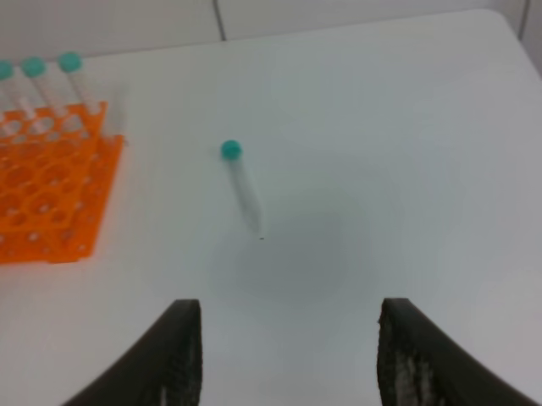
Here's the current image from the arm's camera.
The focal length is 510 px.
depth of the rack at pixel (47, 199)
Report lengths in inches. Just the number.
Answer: 18.3
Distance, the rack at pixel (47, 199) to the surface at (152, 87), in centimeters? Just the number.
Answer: 22.8
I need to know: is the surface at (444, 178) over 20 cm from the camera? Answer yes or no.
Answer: Yes
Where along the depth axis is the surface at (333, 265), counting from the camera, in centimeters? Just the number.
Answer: 43.1
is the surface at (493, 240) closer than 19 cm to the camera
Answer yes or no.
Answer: No
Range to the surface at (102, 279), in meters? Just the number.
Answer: 0.456
